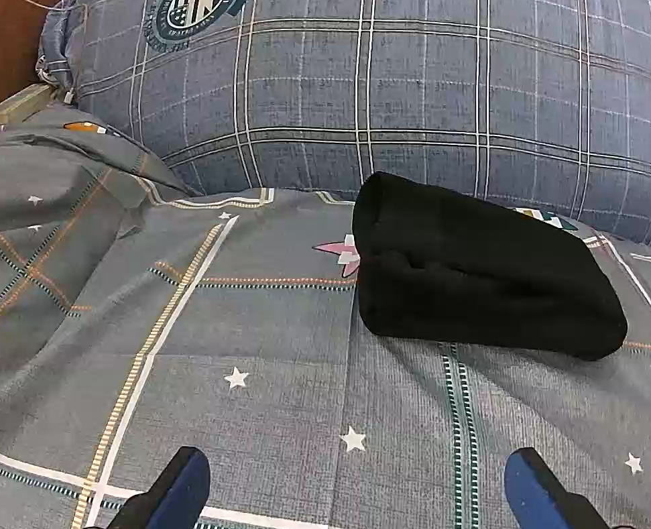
Okay, how far behind the spot at column 559, row 399 does the large blue plaid pillow at column 427, row 60 sit? (Use "can't see it" if it's out of view.)
Answer: 0.239 metres
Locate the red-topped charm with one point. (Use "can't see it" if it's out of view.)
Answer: can't see it
Locate the grey star-patterned bedding with one point. (Use "can't see it" if it's out of view.)
Answer: column 292, row 424
